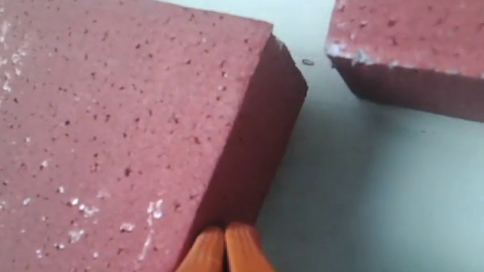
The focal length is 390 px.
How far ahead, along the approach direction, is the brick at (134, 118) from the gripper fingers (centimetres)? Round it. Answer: ~2 centimetres
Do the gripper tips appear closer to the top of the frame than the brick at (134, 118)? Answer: No
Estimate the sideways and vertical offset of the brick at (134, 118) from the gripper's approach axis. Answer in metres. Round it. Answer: Left 0.03 metres and up 0.04 metres
